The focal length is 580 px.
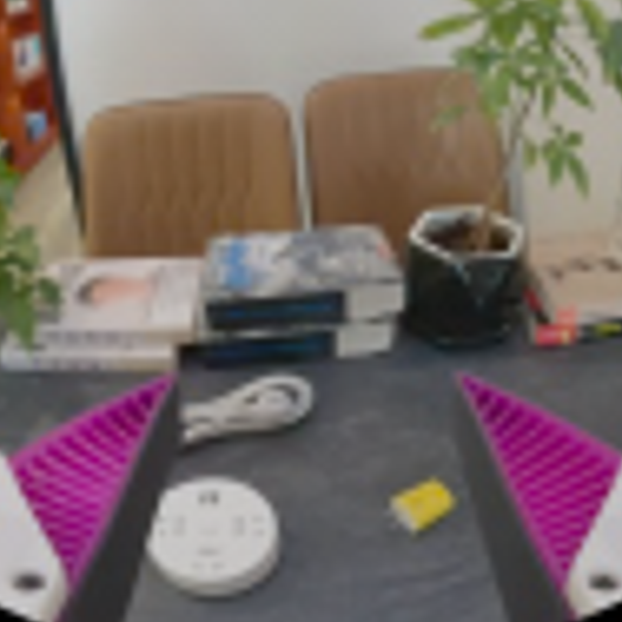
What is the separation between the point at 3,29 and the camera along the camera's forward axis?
2.724 metres

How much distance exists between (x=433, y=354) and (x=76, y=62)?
4.435 feet

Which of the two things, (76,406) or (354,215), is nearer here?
(76,406)

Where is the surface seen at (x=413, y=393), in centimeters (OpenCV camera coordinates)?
(10.0, 8.5, 56.9)

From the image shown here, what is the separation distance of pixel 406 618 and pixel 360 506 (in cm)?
11.6

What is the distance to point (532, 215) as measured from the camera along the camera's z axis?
1.213m

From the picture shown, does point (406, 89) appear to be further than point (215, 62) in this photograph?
No

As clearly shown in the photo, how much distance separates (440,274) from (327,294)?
11.4 cm

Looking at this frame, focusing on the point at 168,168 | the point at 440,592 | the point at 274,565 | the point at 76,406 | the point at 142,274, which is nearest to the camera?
the point at 440,592

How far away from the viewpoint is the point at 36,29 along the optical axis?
3441 mm

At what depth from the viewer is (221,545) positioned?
0.404 metres

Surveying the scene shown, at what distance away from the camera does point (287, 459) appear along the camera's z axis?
20.20 inches

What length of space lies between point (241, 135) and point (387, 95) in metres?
0.306

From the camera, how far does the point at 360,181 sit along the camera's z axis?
1127 millimetres

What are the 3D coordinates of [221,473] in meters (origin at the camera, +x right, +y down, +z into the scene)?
(-0.077, 0.148, 0.501)

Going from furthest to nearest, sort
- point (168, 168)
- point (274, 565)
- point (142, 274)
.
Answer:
point (168, 168), point (142, 274), point (274, 565)

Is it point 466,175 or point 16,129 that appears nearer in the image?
point 466,175

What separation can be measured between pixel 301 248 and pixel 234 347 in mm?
136

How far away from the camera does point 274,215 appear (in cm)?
107.9

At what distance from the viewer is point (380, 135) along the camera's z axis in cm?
110.6

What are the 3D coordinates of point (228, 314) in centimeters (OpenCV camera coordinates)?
(-8.3, 0.5, 58.4)

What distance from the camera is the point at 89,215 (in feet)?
3.498

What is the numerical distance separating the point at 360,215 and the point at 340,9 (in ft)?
2.229
